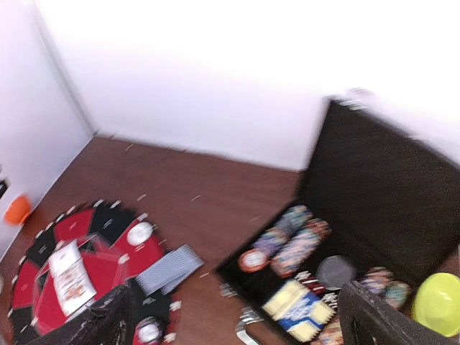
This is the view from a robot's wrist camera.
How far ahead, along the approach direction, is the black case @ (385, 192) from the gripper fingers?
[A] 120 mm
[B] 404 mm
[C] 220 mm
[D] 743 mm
C
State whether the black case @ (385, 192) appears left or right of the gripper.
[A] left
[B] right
B
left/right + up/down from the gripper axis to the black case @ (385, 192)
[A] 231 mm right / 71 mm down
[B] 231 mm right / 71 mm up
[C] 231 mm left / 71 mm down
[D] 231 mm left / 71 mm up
A
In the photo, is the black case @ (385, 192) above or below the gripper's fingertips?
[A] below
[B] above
B
